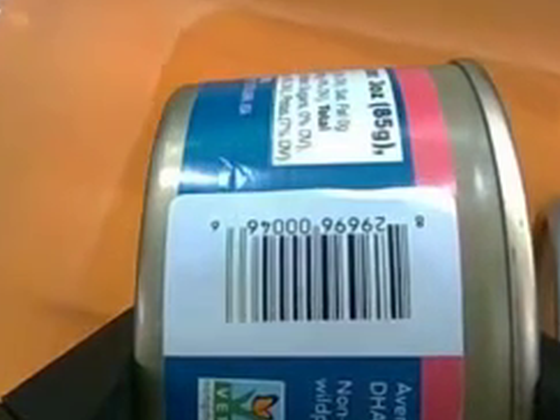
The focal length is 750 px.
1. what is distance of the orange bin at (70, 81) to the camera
19.3 centimetres
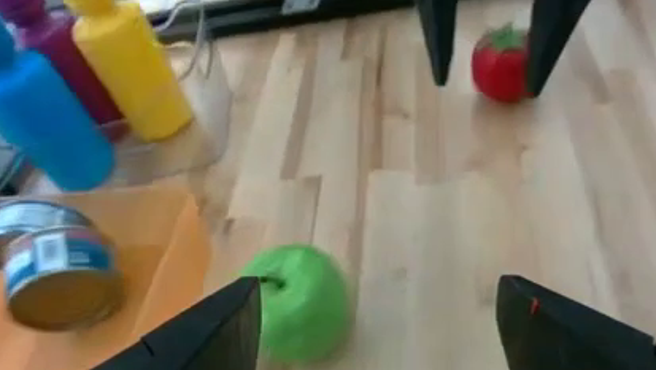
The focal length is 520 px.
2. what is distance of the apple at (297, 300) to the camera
31.9 centimetres
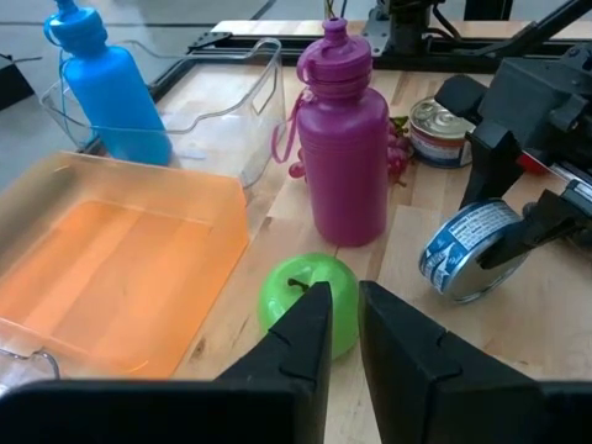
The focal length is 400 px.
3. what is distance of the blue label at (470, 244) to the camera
27.2 centimetres
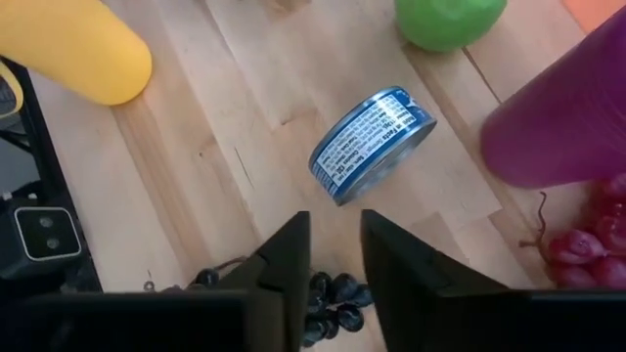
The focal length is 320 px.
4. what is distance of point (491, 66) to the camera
26.2 centimetres
